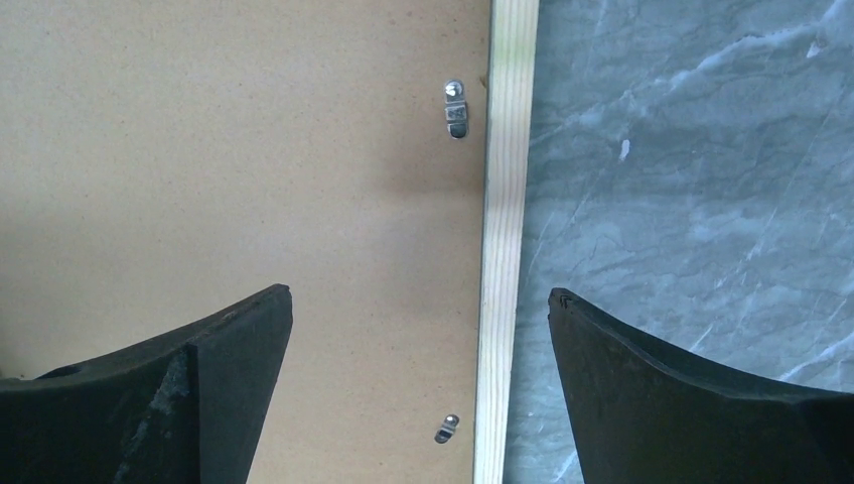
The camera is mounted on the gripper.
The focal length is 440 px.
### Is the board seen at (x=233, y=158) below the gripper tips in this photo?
no

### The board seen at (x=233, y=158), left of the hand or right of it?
left

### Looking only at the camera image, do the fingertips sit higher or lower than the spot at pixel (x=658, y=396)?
higher

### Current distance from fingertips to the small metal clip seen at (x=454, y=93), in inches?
3.5 inches

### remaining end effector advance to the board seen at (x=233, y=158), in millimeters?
82 millimeters

